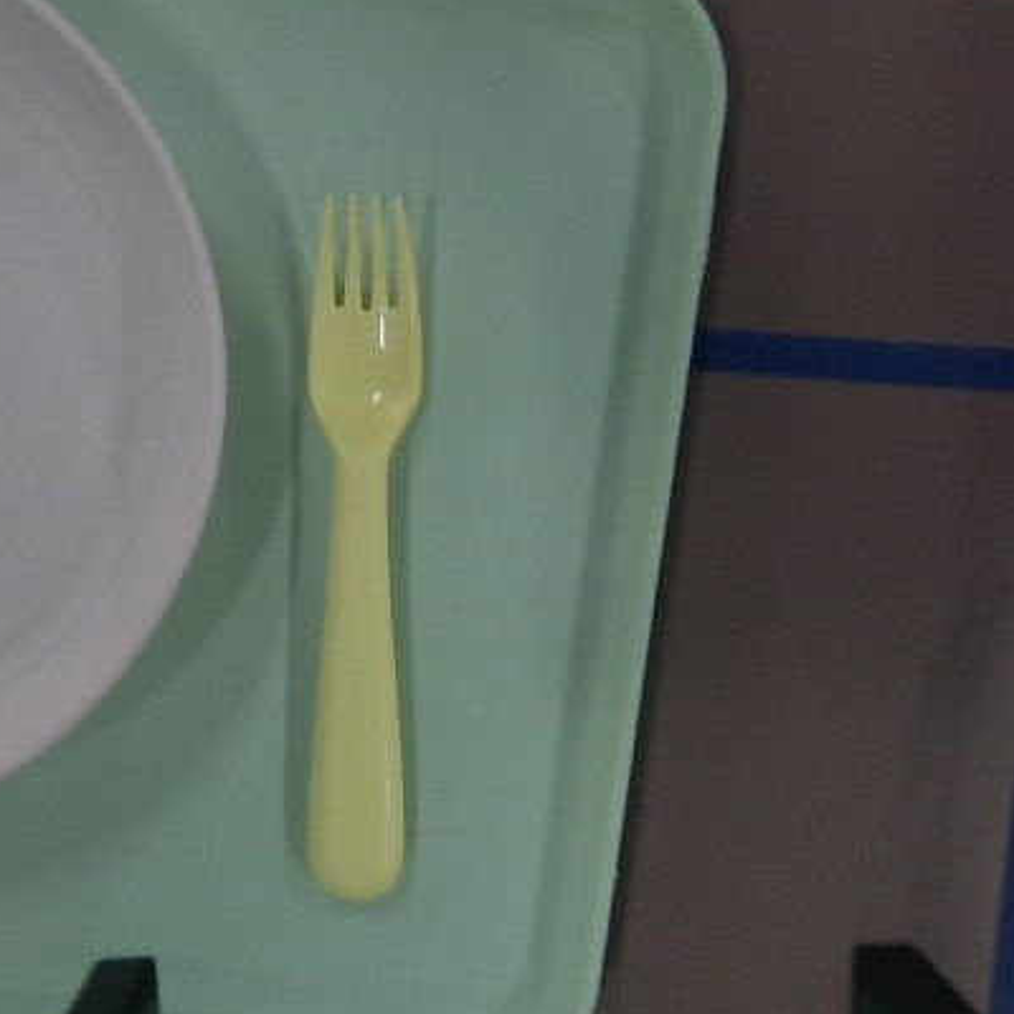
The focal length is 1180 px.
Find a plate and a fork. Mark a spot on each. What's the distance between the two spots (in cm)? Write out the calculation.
Plate: at (36, 378), depth ~ 26.6 cm
Fork: at (363, 323), depth ~ 26.2 cm
Difference in the image plane ~ 7.5 cm
Depth difference = 26.6 - 26.2 = 0.4 cm
Total distance = sqrt(difference in the image plane**2 + depth difference**2) = sqrt(7.5**2 + 0.4**2) = 7.5 cm
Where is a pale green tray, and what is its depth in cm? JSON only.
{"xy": [533, 89], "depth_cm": 26.4}
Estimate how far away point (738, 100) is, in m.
0.266
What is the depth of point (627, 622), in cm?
26.6
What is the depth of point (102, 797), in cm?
27.4
